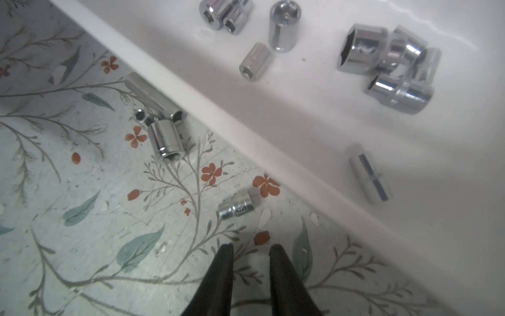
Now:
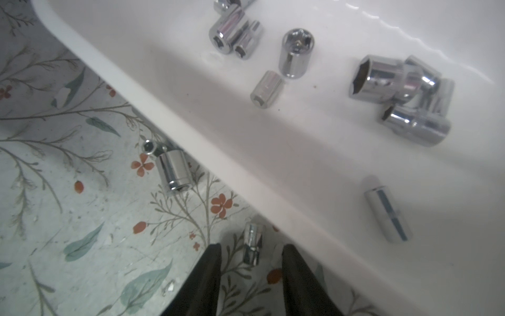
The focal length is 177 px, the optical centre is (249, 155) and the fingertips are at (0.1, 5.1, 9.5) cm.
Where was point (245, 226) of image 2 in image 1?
[233, 193]
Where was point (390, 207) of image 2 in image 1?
[372, 170]
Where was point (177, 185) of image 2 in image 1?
[167, 151]
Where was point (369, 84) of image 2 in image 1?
[354, 53]
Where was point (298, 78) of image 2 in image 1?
[287, 52]
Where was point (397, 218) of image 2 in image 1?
[378, 180]
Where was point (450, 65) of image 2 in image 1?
[439, 36]
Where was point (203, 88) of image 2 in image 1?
[194, 63]
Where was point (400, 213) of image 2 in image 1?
[382, 176]
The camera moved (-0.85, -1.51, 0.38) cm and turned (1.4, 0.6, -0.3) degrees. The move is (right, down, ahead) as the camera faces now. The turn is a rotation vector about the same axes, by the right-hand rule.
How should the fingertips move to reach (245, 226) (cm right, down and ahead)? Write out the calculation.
In image 1: (233, 193)
Lens distortion: small
With the camera's turn undone = (233, 193) rotated by (-1.4, -0.6, 0.3) degrees = (231, 198)
Shift in y = 198 - 226 = -28 px
Pixels from centre = 198 - 155 = 43 px
Depth = (focal length · move down - pixels from centre · move ahead) / shift = (177 · (-1.51) - 43 · 0.38) / (-28) = (-267.27 - 16.34) / (-28) = -283.61 / (-28) = 10.1 cm
Right of the camera ≈ -0.3 cm
Down from the camera ≈ 3.8 cm
Offset = (right, down, depth) - fingertips = (-0.3, 3.8, 10.1) - (0.1, 5.1, 9.5) = (-0.4, -1.3, 0.6) cm
Would closing now pinch that exact spot? maybe
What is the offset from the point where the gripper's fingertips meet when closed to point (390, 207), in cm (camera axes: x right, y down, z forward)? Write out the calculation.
In image 1: (372, 170)
Lens distortion: small
With the camera's turn undone = (372, 170) rotated by (-1.4, -0.6, 0.3) degrees = (369, 175)
Shift in y = 175 - 207 = -32 px
Pixels from centre = 175 - 155 = 20 px
Depth = (focal length · move down - pixels from centre · move ahead) / shift = (177 · (-1.51) - 20 · 0.38) / (-32) = (-267.27 - 7.6) / (-32) = -274.87 / (-32) = 8.6 cm
Right of the camera = (x - centre x) · depth / focal length = (390 - 249) · 8.6 / 177 = 6.9 cm
Down from the camera = (y - centre y) · depth / focal length = (207 - 155) · 8.6 / 177 = 2.5 cm
Offset = (right, down, depth) - fingertips = (6.9, 2.5, 8.6) - (0.1, 5.1, 9.5) = (6.8, -2.6, -0.9) cm
Would closing now pinch that exact spot? no
